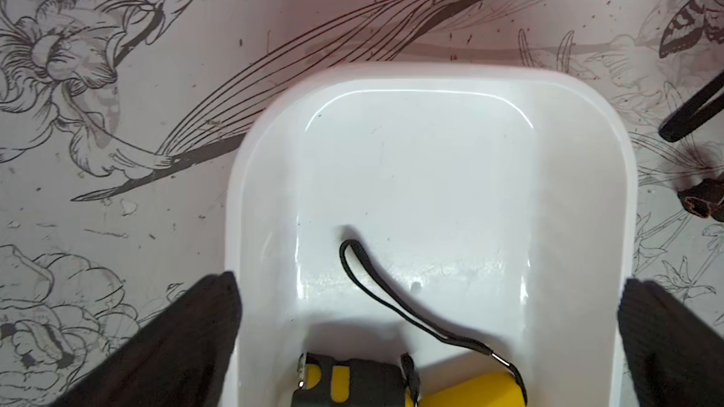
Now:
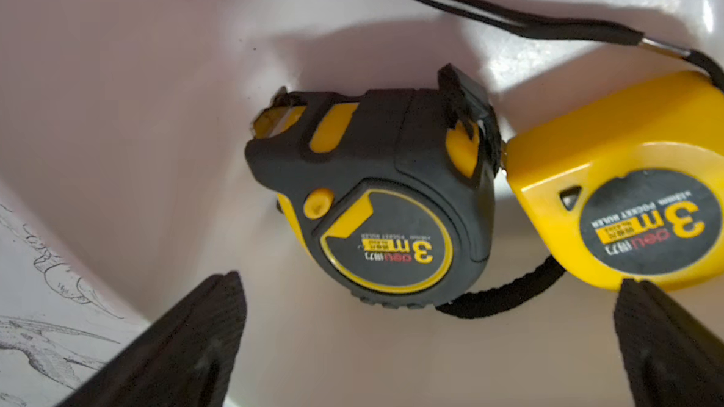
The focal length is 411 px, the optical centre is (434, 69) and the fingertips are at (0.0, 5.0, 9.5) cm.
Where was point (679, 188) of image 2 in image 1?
out of view
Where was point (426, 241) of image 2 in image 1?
out of view
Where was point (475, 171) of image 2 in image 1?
out of view
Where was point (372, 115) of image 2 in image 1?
[363, 379]
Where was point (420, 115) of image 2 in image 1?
[390, 382]
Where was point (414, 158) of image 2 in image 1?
out of view
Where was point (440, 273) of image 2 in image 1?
out of view
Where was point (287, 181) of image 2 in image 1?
out of view
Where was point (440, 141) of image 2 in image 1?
[402, 402]
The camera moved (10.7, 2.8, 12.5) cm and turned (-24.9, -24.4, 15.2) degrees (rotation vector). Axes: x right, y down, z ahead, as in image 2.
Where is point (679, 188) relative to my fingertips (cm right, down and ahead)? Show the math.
Match in image 1: out of view, so can't triangulate
Estimated depth ~ 10.5 cm
Right of the camera = (x - centre x) * depth / focal length = (679 - 434) * 10.5 / 411 = 6.3 cm
Down from the camera = (y - centre y) * depth / focal length = (188 - 69) * 10.5 / 411 = 3.0 cm
Offset = (right, down, depth) - fingertips = (6.3, 3.0, 10.5) - (0.0, 5.0, 9.5) = (6.3, -2.0, 1.0) cm
Between the fingers? no
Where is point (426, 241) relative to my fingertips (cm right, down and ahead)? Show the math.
Match in image 1: out of view, so can't triangulate
Estimated depth ~ 11.3 cm
Right of the camera ~ -0.2 cm
Down from the camera ~ 4.4 cm
Offset = (right, down, depth) - fingertips = (-0.2, 4.4, 11.3) - (0.0, 5.0, 9.5) = (-0.2, -0.6, 1.8) cm
Between the fingers? no
